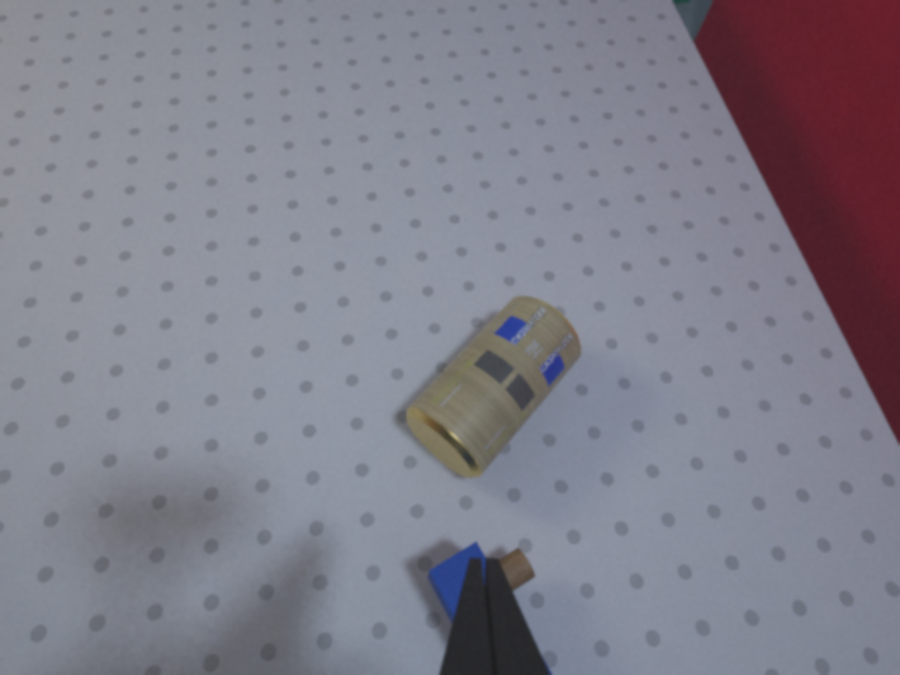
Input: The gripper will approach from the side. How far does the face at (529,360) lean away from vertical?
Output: 70 degrees
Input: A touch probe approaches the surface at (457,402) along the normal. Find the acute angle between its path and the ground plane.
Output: 81 degrees
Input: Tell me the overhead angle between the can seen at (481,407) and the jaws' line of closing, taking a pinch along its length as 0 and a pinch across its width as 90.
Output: 51 degrees
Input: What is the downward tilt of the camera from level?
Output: 64 degrees
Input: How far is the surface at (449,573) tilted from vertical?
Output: 90 degrees
